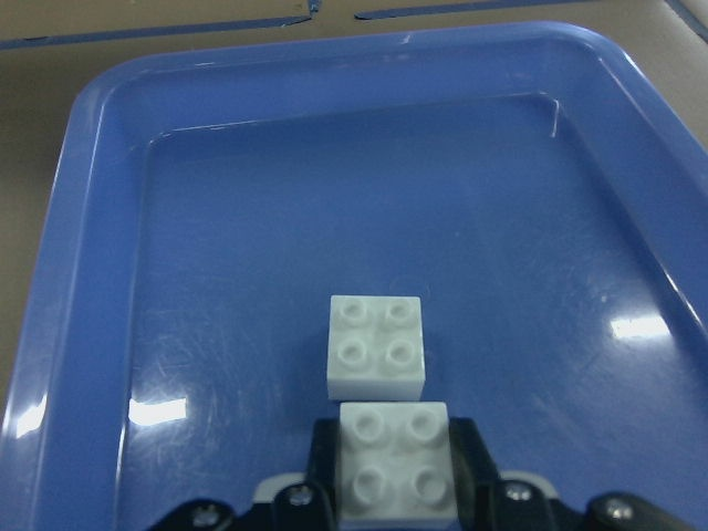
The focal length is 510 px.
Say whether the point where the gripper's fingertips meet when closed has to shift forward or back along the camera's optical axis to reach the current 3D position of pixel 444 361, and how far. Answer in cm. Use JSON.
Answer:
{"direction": "forward", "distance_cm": 3.2}

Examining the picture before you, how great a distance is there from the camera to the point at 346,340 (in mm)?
172

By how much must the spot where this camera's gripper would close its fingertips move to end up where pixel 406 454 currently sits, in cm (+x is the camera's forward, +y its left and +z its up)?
(-1.6, -0.2, 0.6)

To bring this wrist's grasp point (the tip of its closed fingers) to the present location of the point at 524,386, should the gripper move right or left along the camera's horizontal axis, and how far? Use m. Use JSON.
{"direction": "right", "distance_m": 0.049}

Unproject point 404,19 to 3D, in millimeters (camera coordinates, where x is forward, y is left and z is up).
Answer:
(332, -28, 158)

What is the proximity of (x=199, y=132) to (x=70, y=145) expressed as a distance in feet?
0.21

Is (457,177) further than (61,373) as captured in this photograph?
Yes

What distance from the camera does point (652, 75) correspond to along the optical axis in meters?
0.30

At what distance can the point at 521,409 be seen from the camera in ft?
0.59

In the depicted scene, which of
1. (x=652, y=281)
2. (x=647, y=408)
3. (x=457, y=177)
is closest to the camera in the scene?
(x=647, y=408)

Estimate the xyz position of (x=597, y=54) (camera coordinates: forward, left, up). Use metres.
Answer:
(0.254, -0.118, 0.103)

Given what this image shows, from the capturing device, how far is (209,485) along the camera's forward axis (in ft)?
0.55

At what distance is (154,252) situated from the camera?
219 millimetres

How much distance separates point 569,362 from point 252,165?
0.17 metres

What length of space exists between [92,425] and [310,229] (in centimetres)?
11.2

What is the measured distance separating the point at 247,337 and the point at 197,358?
2.0 cm

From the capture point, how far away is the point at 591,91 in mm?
258

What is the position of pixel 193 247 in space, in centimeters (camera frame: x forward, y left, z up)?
(22.2, 7.3, 0.6)

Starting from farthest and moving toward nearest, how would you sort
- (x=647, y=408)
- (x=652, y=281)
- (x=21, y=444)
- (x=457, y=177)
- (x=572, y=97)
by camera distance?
(x=572, y=97), (x=457, y=177), (x=652, y=281), (x=647, y=408), (x=21, y=444)

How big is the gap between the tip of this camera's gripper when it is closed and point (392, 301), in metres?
0.05

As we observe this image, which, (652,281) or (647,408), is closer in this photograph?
(647,408)

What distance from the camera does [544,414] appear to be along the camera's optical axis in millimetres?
180

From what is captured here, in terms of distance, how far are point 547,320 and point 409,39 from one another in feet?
0.51

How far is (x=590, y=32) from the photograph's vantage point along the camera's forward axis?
0.864 ft

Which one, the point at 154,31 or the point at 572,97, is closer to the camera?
the point at 572,97

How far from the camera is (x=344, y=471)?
12.5cm

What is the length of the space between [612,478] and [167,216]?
20.4 cm
